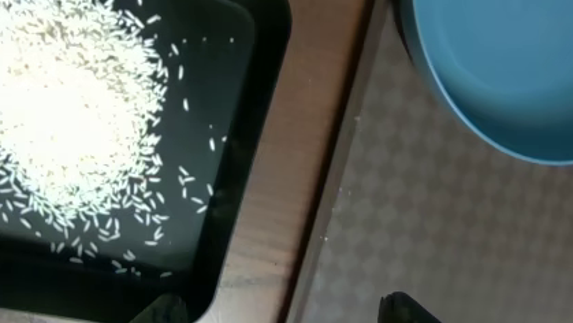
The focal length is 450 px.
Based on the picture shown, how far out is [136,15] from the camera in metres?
0.23

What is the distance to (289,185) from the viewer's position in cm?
27.2

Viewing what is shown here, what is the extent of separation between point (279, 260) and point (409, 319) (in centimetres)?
20.4

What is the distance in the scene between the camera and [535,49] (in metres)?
0.30

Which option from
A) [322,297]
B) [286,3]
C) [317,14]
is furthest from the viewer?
[322,297]

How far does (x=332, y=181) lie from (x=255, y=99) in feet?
0.23

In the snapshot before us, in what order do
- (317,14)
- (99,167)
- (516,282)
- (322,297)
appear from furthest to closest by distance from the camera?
(516,282), (322,297), (317,14), (99,167)

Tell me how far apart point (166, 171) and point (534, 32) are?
0.25m

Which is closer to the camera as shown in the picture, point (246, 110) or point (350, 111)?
point (246, 110)

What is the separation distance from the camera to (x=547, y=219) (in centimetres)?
32.3

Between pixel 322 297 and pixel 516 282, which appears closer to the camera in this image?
pixel 322 297

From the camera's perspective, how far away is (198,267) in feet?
0.84

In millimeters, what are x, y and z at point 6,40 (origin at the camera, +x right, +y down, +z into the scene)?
(-141, -61, 219)

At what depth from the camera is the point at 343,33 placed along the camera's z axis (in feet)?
0.88

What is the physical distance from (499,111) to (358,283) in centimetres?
14.6

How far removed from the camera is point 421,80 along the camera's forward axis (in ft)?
0.92

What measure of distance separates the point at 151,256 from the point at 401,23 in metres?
0.20

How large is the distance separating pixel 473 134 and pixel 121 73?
22.4 centimetres

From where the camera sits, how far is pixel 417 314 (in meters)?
0.08

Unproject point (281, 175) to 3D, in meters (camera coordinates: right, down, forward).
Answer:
(-0.003, 0.009, 0.270)

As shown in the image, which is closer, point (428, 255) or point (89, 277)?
point (89, 277)

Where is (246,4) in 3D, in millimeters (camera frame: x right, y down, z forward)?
(-22, -86, 243)

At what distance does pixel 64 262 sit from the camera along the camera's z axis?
24.2cm
